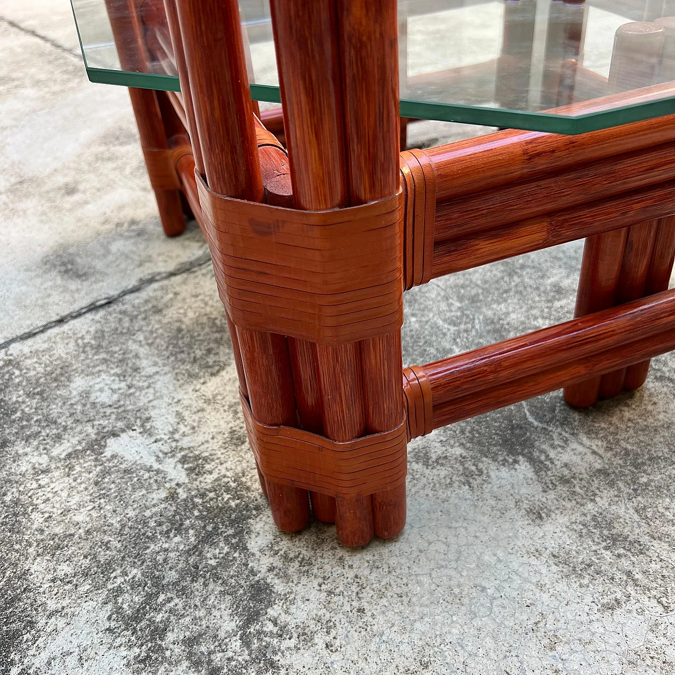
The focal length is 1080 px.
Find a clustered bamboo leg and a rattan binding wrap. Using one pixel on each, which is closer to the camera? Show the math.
Clustered bamboo leg: pixel (629, 245), depth ≈ 96.6 cm
Rattan binding wrap: pixel (308, 267), depth ≈ 74.8 cm
Comparison: 74.8 < 96.6
Closer to the camera: rattan binding wrap
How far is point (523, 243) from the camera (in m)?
0.862
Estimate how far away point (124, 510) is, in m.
0.985
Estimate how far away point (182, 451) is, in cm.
104.7
